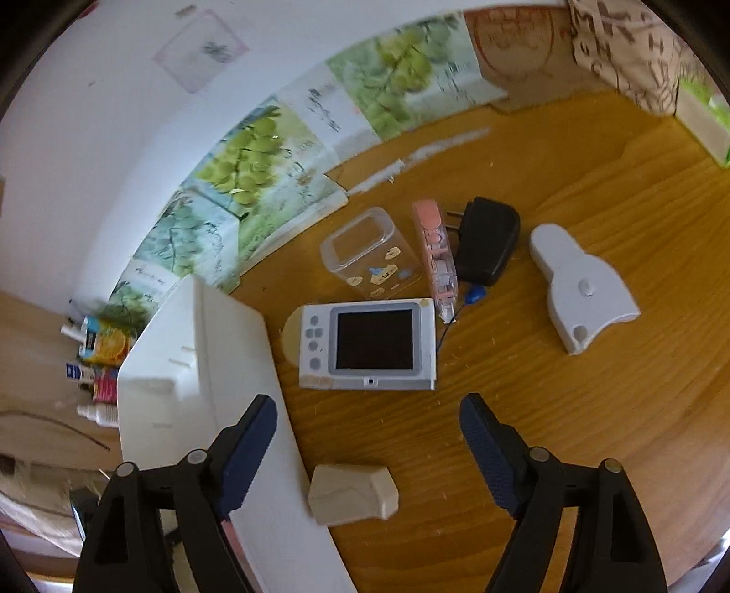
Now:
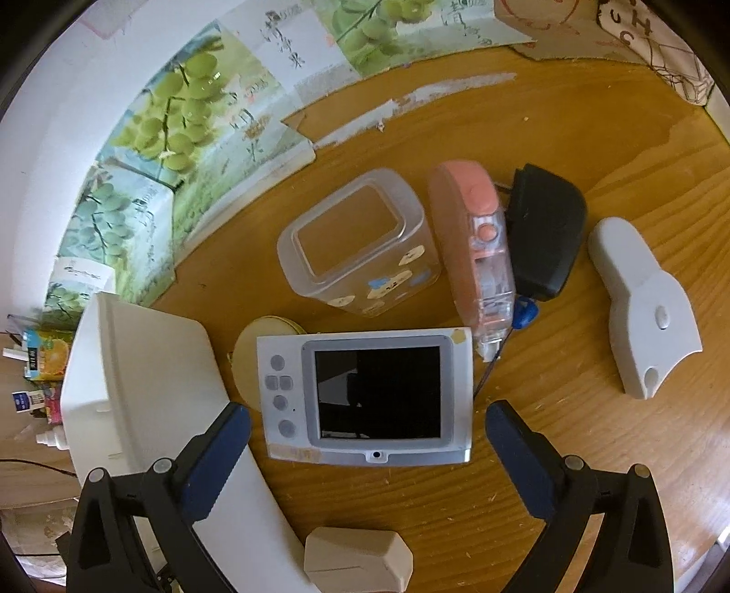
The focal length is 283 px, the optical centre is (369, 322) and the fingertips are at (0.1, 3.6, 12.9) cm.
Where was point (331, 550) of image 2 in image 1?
[331, 473]
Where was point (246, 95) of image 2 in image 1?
[298, 152]
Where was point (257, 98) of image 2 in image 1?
[305, 154]
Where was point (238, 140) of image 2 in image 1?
[292, 185]
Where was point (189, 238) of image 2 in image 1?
[253, 255]
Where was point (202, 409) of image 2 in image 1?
[256, 375]
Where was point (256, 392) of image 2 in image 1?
[297, 344]
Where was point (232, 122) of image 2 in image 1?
[287, 172]
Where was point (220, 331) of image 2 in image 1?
[273, 319]
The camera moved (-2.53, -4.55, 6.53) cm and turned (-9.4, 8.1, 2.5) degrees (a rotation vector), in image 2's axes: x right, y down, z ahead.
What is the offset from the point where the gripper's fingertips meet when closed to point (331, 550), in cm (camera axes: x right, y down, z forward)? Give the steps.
In image 1: (331, 473)
Lens distortion: too large to triangulate
Estimated depth ≈ 11.1 cm
Right of the camera ≈ -2.0 cm
Down from the camera ≈ 12.0 cm
From the fingertips = (right, down, depth) − fingertips = (-2.0, 12.0, 11.1) − (0.1, 3.6, 12.9) = (-2.1, 8.4, -1.8) cm
Would closing now pinch that exact spot? no
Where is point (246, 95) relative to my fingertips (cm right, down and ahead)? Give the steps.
In image 1: (298, 152)
Lens distortion: too large to triangulate
Estimated depth ≈ 16.1 cm
Right of the camera ≈ -10.3 cm
Down from the camera ≈ -18.9 cm
From the fingertips = (right, down, depth) − fingertips = (-10.3, -18.9, 16.1) − (0.1, 3.6, 12.9) = (-10.4, -22.5, 3.2) cm
Would closing now pinch that exact spot? no
